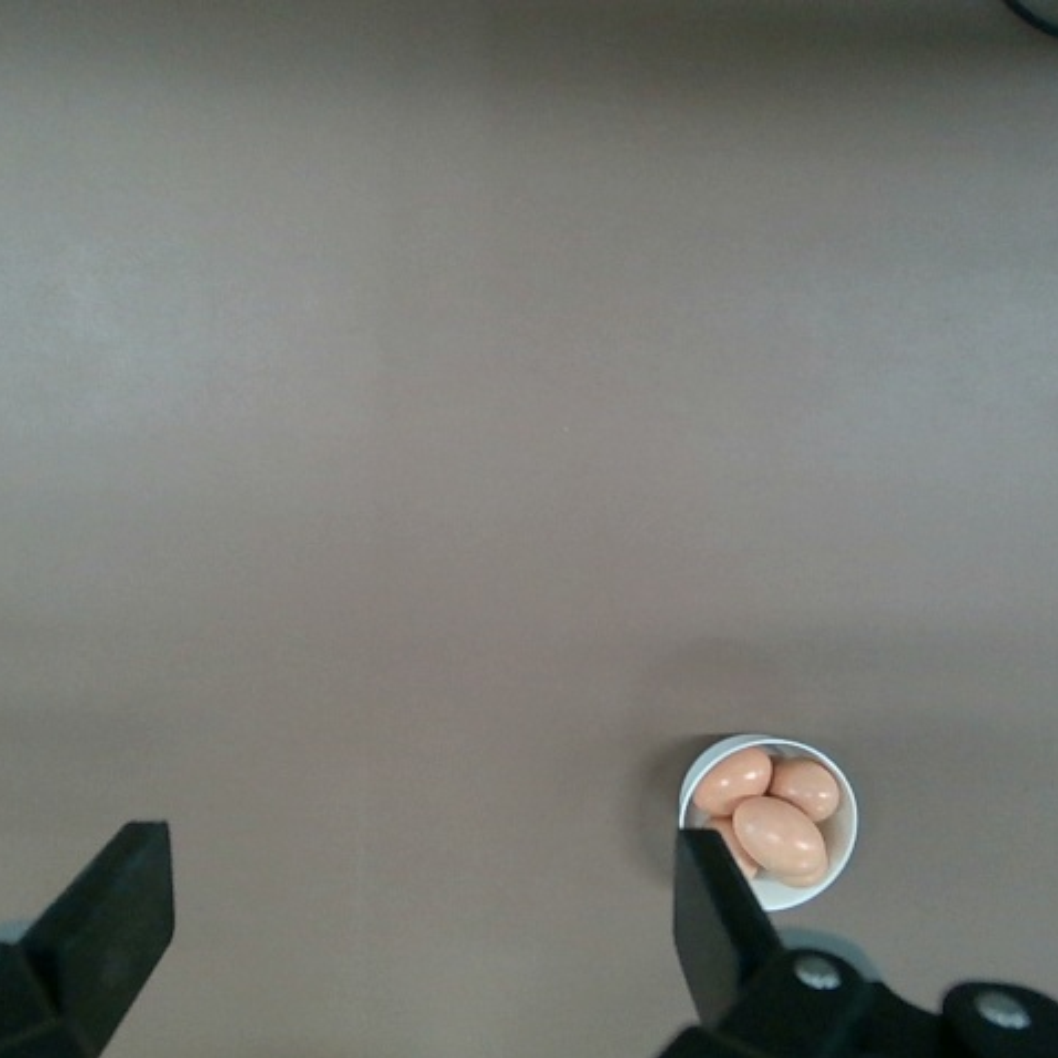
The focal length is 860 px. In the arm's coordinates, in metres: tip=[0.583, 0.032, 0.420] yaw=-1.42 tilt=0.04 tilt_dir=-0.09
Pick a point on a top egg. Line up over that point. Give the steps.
Top egg: at (740, 775)
Spot straight below the gripper: (461, 572)
Offset right in the image ≈ 0.182 m
Offset up in the image ≈ -0.134 m
Image right, in the arm's axes = (cos(yaw), sin(yaw)) = (cos(-1.42), sin(-1.42)) = (0.150, -0.989)
Image up, in the arm's axes = (-sin(yaw), cos(yaw)) = (0.989, 0.150)
Move = offset right × image right + offset up × image up = 0.182 × (0.150, -0.989) + (-0.134) × (0.989, 0.150) = (-0.105, -0.200) m
Goal = tip + move = (0.583, 0.032) + (-0.105, -0.200) = (0.478, -0.168) m
Length of the move = √((-0.105)² + (-0.200)²) = 0.226 m
Lined up to begin with (within 0.02 m)? 0.226 ≥ 0.02, so no
